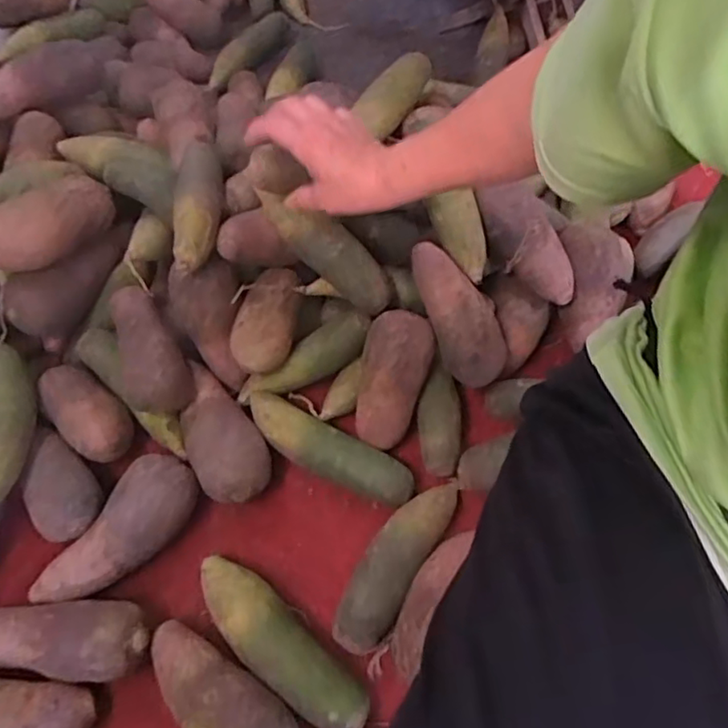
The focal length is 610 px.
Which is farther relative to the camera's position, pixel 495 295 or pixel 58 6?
pixel 58 6

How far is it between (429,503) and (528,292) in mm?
271

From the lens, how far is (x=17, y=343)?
0.74 metres

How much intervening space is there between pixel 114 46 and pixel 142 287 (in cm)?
58.0

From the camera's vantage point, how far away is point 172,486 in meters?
0.62

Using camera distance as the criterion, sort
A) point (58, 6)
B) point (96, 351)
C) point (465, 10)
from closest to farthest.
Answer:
point (96, 351)
point (58, 6)
point (465, 10)

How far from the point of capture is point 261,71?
1.07 m

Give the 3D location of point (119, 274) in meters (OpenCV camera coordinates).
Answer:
(-0.301, -0.110, 0.743)

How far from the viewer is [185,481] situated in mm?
630

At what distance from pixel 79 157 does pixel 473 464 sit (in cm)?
62.5

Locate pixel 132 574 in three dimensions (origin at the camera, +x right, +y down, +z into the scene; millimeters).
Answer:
(-237, 215, 624)

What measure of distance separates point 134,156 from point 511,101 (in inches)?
20.68

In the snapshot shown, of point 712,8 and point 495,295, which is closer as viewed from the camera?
point 712,8

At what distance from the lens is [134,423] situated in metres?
0.69

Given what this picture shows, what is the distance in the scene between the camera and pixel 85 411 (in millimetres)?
661

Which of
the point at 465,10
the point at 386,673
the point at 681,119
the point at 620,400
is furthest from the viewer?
the point at 465,10

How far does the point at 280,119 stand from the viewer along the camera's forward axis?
510 millimetres

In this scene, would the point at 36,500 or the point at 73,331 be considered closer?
the point at 36,500

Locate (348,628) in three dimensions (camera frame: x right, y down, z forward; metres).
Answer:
(-0.014, 0.244, 0.566)

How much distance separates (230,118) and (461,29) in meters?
0.60

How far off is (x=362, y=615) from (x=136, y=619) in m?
0.21

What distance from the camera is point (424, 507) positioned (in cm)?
62.6

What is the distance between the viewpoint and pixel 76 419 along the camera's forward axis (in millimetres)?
661
